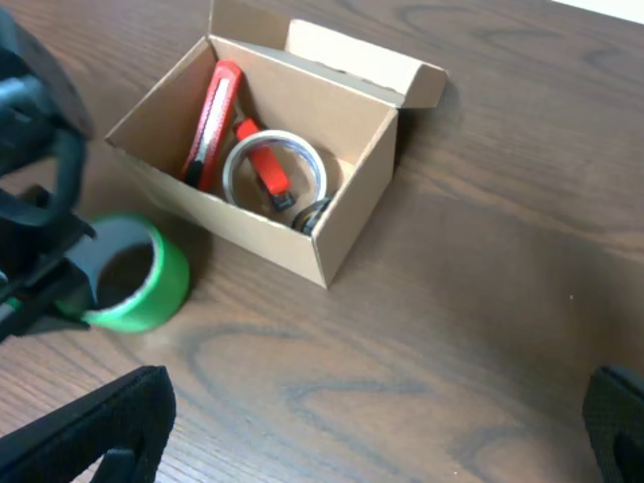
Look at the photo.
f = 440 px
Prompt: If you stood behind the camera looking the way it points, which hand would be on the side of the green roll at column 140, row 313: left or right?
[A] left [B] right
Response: A

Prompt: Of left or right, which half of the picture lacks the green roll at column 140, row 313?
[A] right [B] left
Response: A

